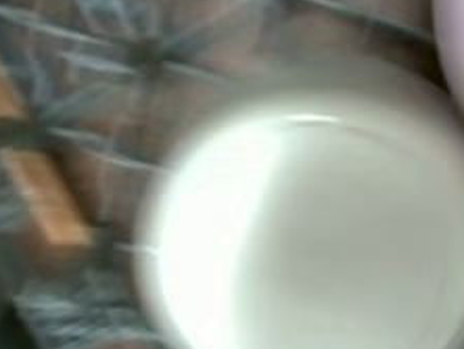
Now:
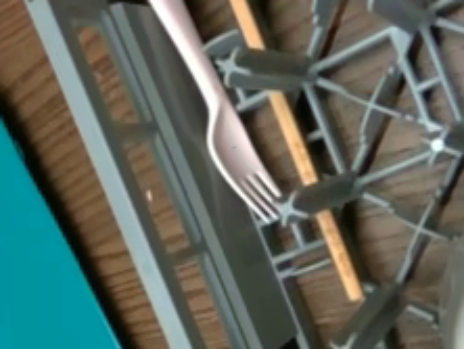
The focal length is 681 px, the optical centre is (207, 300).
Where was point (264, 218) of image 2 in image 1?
out of view
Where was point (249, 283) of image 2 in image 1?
out of view
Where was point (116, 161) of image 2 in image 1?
out of view
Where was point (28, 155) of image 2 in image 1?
out of view
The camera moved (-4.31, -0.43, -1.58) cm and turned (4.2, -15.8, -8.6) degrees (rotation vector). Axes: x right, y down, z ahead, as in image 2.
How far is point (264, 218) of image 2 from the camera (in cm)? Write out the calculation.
In image 1: out of view, so can't triangulate
Depth ≈ 31.2 cm
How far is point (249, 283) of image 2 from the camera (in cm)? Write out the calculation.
In image 1: out of view, so can't triangulate
Depth ≈ 29.5 cm
